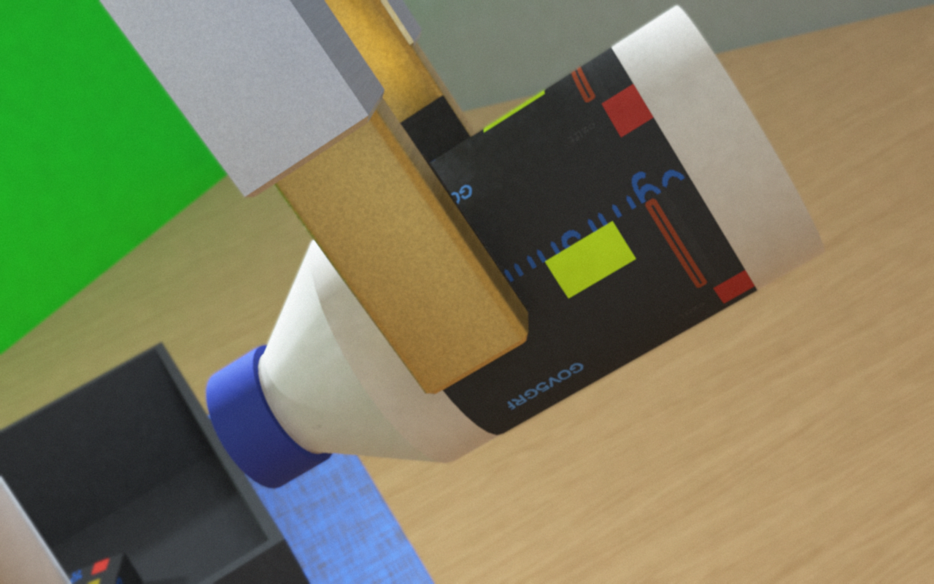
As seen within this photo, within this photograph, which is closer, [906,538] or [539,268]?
[539,268]

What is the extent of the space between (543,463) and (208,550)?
49.48 inches

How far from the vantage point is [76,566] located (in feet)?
3.047

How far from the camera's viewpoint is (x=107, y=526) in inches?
38.18

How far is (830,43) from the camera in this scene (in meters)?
3.494

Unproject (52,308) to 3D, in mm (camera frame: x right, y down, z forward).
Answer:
(-1534, 61, 4085)

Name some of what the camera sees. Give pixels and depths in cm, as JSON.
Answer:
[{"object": "bottle", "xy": [582, 236], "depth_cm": 20.5}]

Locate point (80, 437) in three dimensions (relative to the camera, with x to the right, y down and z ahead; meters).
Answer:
(-0.336, 0.127, 0.960)

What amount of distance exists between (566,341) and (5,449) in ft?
2.758

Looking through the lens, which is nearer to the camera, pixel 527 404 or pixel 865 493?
pixel 527 404

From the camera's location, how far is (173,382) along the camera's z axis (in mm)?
983

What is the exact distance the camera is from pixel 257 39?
16.9cm

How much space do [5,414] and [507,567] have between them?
2109mm

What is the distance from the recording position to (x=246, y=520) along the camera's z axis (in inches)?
35.08

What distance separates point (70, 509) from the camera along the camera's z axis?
0.972 m

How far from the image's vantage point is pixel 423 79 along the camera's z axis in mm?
254

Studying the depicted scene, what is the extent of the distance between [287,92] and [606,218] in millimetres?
65

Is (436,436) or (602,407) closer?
(436,436)
